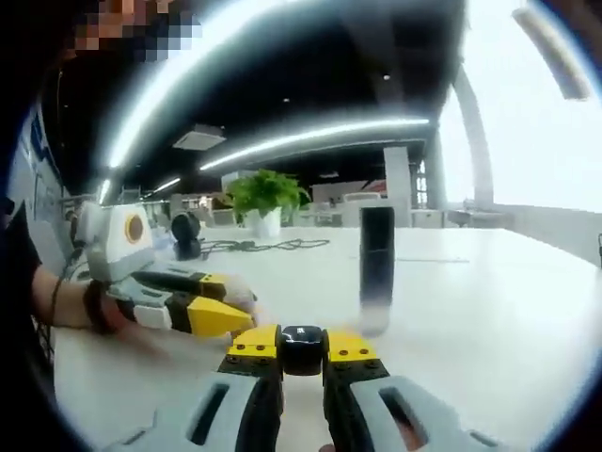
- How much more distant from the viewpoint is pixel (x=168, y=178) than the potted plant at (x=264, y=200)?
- 3.53 m
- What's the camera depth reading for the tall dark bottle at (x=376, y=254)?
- 0.17 m
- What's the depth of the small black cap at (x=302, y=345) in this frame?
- 0.09 m
